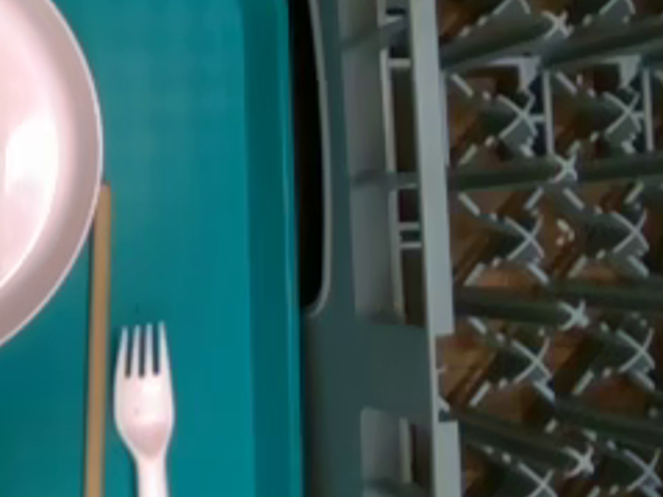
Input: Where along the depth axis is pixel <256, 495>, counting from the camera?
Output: ~39.8 centimetres
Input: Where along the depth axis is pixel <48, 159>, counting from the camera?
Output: ~35.3 centimetres
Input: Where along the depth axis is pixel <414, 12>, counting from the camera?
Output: ~31.3 centimetres
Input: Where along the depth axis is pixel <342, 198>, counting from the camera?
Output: ~36.1 centimetres
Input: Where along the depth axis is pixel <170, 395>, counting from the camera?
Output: ~37.5 centimetres
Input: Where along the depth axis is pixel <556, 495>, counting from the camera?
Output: ~44.3 centimetres
